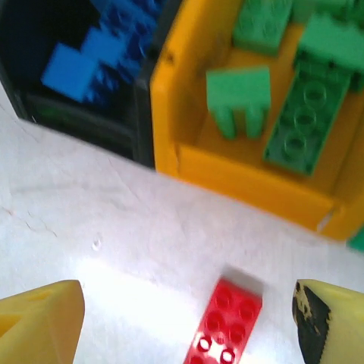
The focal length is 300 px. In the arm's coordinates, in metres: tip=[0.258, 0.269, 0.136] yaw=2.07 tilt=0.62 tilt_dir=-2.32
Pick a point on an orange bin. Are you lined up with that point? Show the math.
Orange bin: pixel (247, 182)
Going straight down, the gripper lands at: (225, 252)
Error right in the picture ≈ 0.019 m
Error up in the picture ≈ 0.045 m
Picture right, in the arm's axes = (cos(yaw), sin(yaw)) = (cos(2.07), sin(2.07)) = (-0.479, 0.878)
Picture up, in the arm's axes = (-sin(yaw), cos(yaw)) = (-0.878, -0.479)
Move = error right × picture right + error up × picture up = 0.019 × (-0.479, 0.878) + 0.045 × (-0.878, -0.479) = (-0.049, -0.005) m
Target = tip + move = (0.258, 0.269) + (-0.049, -0.005) = (0.209, 0.264) m
Distance to move = √((-0.049)² + (-0.005)²) = 0.049 m
Lined up (within 0.02 m)? 0.049 ≥ 0.02, so no
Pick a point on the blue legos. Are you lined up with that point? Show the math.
Blue legos: pixel (95, 53)
Going straight down, the gripper lands at: (225, 252)
Error right in the picture ≈ -0.083 m
Error up in the picture ≈ 0.142 m
Picture right, in the arm's axes = (cos(yaw), sin(yaw)) = (cos(2.07), sin(2.07)) = (-0.479, 0.878)
Picture up, in the arm's axes = (-sin(yaw), cos(yaw)) = (-0.878, -0.479)
Move = error right × picture right + error up × picture up = -0.083 × (-0.479, 0.878) + 0.142 × (-0.878, -0.479) = (-0.085, -0.141) m
Target = tip + move = (0.258, 0.269) + (-0.085, -0.141) = (0.173, 0.128) m
Distance to move = √((-0.085)² + (-0.141)²) = 0.165 m
Lined up (within 0.02 m)? 0.165 ≥ 0.02, so no
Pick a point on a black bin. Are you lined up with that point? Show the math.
Black bin: pixel (80, 125)
Going straight down, the gripper lands at: (225, 252)
Error right in the picture ≈ -0.093 m
Error up in the picture ≈ 0.089 m
Picture right, in the arm's axes = (cos(yaw), sin(yaw)) = (cos(2.07), sin(2.07)) = (-0.479, 0.878)
Picture up, in the arm's axes = (-sin(yaw), cos(yaw)) = (-0.878, -0.479)
Move = error right × picture right + error up × picture up = -0.093 × (-0.479, 0.878) + 0.089 × (-0.878, -0.479) = (-0.034, -0.124) m
Target = tip + move = (0.258, 0.269) + (-0.034, -0.124) = (0.224, 0.145) m
Distance to move = √((-0.034)² + (-0.124)²) = 0.129 m
Lined up (within 0.02 m)? 0.129 ≥ 0.02, so no
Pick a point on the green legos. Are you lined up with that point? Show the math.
Green legos: pixel (300, 114)
Going straight down, the gripper lands at: (225, 252)
Error right in the picture ≈ 0.052 m
Error up in the picture ≈ 0.087 m
Picture right, in the arm's axes = (cos(yaw), sin(yaw)) = (cos(2.07), sin(2.07)) = (-0.479, 0.878)
Picture up, in the arm's axes = (-sin(yaw), cos(yaw)) = (-0.878, -0.479)
Move = error right × picture right + error up × picture up = 0.052 × (-0.479, 0.878) + 0.087 × (-0.878, -0.479) = (-0.101, 0.004) m
Target = tip + move = (0.258, 0.269) + (-0.101, 0.004) = (0.157, 0.273) m
Distance to move = √((-0.101)² + 0.004²) = 0.101 m
Lined up (within 0.02 m)? 0.101 ≥ 0.02, so no
